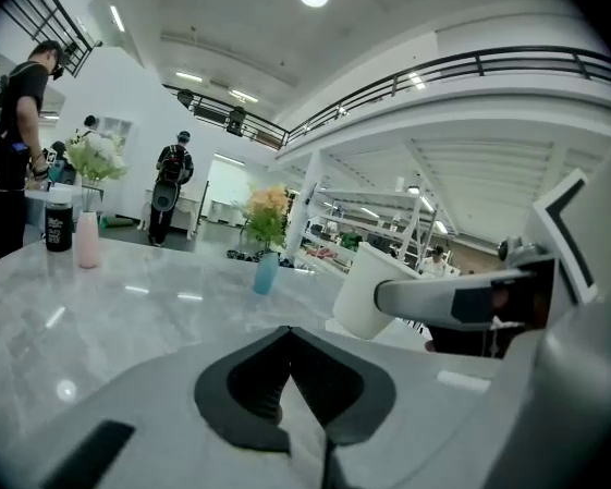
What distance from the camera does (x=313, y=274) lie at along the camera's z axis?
780 millimetres

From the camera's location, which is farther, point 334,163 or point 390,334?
point 334,163

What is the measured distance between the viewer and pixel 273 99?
4493 millimetres

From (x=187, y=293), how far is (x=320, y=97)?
5.87 m

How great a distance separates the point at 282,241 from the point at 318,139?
3322 mm

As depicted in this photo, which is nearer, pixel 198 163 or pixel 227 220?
pixel 198 163

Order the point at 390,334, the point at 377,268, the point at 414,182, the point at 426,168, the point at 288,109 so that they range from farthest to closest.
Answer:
the point at 288,109
the point at 414,182
the point at 426,168
the point at 390,334
the point at 377,268

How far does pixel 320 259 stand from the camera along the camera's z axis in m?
3.41

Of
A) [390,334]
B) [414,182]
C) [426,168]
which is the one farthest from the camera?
[414,182]

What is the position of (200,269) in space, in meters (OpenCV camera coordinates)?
(-0.315, 0.076, 0.439)

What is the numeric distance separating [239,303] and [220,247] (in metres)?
3.00

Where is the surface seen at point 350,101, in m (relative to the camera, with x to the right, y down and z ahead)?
(0.944, -2.846, 2.666)

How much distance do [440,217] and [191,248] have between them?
596.1cm

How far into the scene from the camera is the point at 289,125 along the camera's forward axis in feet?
16.03

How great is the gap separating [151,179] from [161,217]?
91.3 cm

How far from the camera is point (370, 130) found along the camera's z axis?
1.98 meters

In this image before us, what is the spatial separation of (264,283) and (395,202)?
2.10m

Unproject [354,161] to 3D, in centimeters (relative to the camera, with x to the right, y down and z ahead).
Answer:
(113.8, -188.6, 350.1)

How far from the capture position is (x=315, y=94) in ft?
13.24

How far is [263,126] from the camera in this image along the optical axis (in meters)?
4.24

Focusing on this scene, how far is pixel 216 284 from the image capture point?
0.39m

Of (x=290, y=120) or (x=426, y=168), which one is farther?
(x=290, y=120)

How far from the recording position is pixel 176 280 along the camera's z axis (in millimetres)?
335
